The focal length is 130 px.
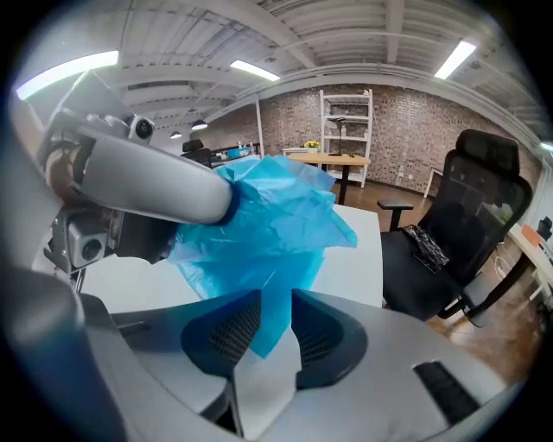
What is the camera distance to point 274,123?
3374mm

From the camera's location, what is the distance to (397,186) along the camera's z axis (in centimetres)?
247.2

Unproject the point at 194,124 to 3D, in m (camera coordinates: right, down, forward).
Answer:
(-2.649, -3.161, 3.134)

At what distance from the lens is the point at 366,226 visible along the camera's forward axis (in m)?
0.224

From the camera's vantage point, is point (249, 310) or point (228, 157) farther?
point (228, 157)

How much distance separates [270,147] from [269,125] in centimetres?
68.5

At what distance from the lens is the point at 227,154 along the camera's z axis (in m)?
2.505

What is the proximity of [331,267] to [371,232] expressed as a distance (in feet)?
0.379

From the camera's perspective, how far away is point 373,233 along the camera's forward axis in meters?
0.205

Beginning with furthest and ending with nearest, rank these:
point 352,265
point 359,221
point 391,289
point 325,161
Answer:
point 325,161 > point 391,289 > point 359,221 > point 352,265

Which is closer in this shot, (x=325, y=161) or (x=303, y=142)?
(x=325, y=161)

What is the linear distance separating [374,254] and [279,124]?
14.210ft

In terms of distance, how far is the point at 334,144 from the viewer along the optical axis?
2867 millimetres

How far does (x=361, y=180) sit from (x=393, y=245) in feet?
8.361

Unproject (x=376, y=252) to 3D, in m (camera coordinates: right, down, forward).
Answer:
(0.151, 0.044, 0.171)

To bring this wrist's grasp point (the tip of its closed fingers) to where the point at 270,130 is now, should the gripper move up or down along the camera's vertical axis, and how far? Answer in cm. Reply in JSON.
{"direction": "up", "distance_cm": 295.4}

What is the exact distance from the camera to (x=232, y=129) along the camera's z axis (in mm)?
4180

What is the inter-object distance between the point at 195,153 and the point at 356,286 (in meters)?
2.431

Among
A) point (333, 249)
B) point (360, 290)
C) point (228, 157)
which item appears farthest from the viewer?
point (228, 157)

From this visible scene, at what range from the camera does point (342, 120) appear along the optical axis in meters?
1.209

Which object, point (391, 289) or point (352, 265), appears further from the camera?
point (391, 289)

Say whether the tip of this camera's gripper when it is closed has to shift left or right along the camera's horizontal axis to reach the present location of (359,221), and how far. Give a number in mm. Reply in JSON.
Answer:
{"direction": "right", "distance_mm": 170}

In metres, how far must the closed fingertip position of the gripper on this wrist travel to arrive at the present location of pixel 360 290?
0.111

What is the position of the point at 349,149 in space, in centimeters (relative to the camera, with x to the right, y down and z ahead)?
(177.5, -184.2, 274.7)

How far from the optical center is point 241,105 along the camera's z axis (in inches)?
134.21

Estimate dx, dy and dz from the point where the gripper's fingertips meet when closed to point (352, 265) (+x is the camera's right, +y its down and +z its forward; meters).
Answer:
(0.110, 0.004, 0.054)

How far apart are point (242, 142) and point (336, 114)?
129.96 inches
